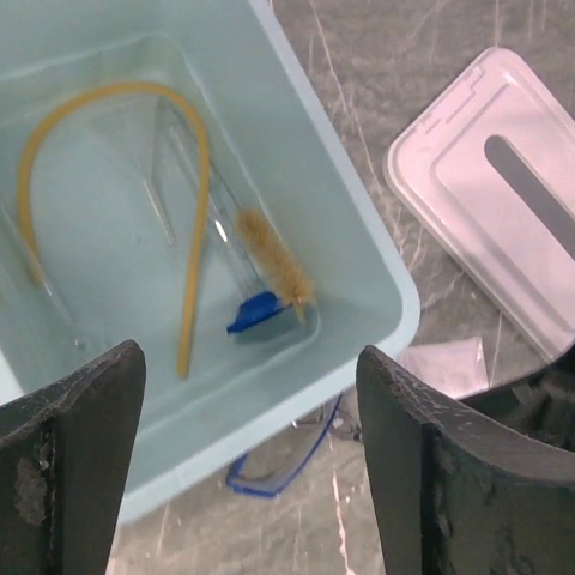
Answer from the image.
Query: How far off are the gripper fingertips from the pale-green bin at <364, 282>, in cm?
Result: 17.6 cm.
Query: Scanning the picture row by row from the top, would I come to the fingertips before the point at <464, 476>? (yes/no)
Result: Yes.
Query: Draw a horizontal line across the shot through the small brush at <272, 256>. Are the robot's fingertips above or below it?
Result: Below.
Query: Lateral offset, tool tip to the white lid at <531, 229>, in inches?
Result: Right: 9.9 in.
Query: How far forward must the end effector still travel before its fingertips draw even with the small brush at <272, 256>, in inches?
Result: 6.6 in.
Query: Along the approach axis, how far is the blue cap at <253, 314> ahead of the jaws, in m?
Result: 0.137 m.
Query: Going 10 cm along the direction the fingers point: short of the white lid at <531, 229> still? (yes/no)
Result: Yes.
